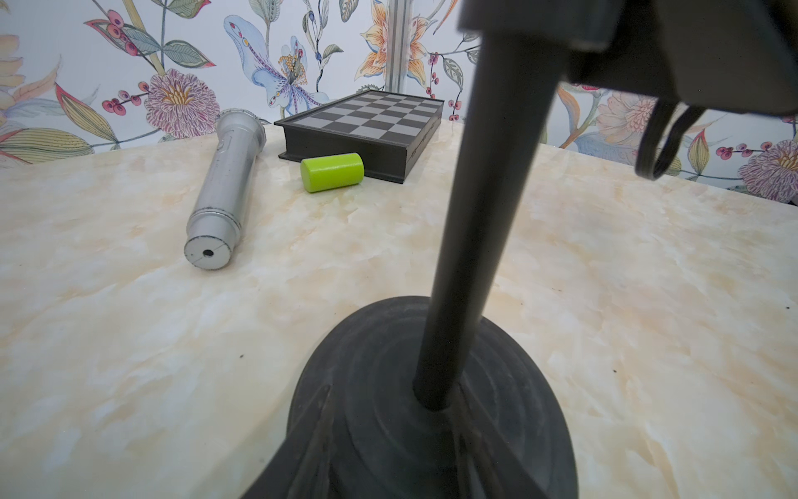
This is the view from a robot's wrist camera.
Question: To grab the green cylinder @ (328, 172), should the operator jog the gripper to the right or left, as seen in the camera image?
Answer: left

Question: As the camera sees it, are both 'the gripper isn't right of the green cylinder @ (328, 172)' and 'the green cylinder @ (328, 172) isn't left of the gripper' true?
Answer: no

